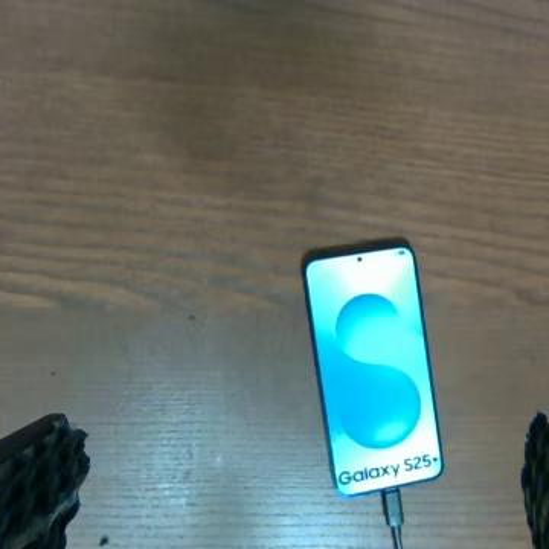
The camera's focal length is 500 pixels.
Query: How much does the phone measure along its longest side?
Result: Approx. 15.9 centimetres.
